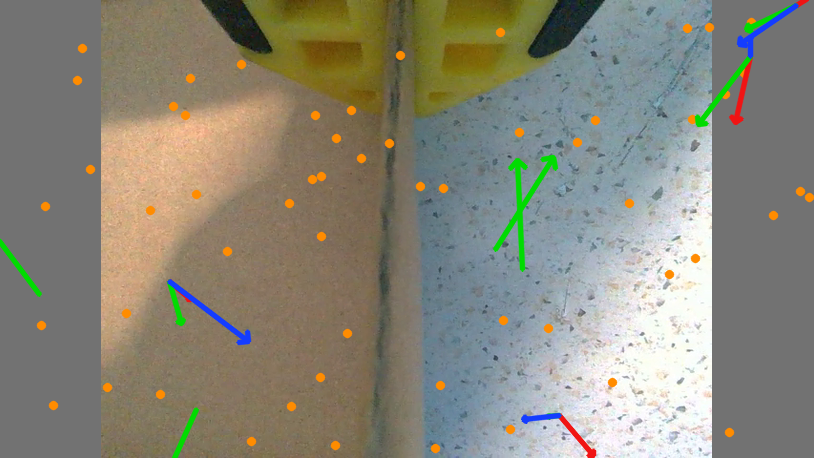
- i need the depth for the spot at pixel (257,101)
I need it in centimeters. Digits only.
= 12.6
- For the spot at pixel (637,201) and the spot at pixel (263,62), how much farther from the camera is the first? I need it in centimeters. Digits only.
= 6.3
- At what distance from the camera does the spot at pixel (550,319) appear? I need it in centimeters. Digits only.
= 13.9
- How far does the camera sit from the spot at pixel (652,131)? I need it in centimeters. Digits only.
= 12.3
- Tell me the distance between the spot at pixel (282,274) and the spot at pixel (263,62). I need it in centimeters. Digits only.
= 8.1
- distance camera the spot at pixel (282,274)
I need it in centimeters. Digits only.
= 13.0
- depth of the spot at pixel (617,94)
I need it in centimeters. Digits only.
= 12.3
